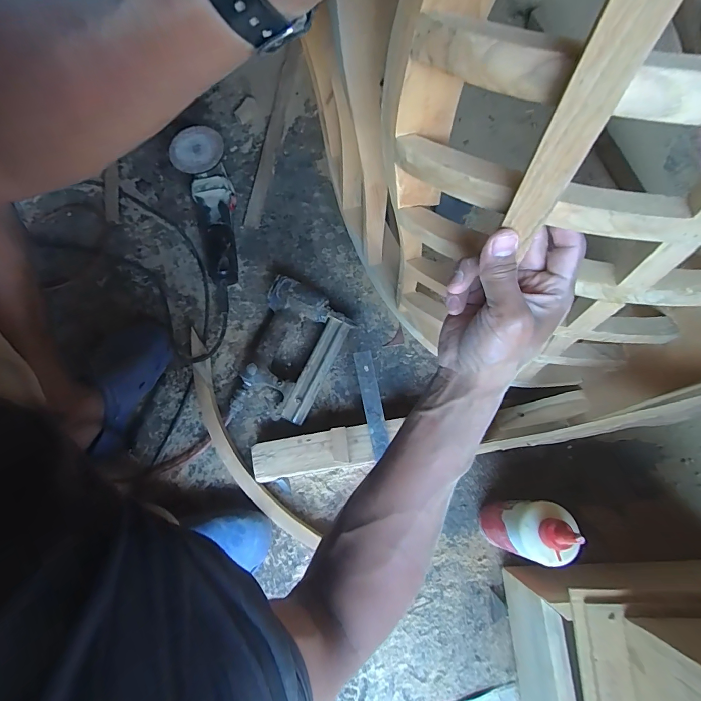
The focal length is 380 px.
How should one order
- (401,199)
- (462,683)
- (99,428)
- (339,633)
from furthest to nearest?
(99,428)
(462,683)
(401,199)
(339,633)

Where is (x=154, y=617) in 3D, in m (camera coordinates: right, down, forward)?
(-0.094, 0.128, 0.183)

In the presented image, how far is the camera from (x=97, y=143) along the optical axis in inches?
8.38

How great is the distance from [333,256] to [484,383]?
1.715ft

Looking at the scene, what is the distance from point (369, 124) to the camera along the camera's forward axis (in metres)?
0.353

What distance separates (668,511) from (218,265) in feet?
2.726

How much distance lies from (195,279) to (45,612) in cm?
65.8

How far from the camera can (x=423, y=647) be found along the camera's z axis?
54.5cm

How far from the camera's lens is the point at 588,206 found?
242 mm

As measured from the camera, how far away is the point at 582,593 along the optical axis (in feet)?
1.397

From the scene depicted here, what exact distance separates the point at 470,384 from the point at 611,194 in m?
0.153

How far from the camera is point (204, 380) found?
0.636m

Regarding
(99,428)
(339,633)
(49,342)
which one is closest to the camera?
(339,633)

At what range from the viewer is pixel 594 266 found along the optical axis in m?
0.310

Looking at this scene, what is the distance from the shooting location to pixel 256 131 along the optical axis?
83.4 cm

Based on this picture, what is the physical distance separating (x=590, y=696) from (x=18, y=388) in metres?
0.692

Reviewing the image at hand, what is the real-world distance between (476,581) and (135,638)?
53.5cm

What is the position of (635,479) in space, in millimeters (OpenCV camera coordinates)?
(449, 203, 605)

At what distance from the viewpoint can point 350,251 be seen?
2.452ft

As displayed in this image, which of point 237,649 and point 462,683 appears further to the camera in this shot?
point 462,683

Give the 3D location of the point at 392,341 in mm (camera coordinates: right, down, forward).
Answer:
(76, -17, 691)

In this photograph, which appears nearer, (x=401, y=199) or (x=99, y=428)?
(x=401, y=199)

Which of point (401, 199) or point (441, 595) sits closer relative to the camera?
point (401, 199)
